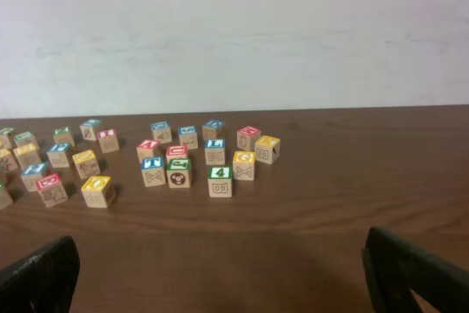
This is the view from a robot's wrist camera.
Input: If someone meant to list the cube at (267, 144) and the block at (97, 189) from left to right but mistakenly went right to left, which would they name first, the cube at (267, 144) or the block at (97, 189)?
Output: The cube.
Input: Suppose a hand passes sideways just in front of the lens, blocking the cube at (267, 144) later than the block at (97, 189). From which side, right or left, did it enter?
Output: Left.
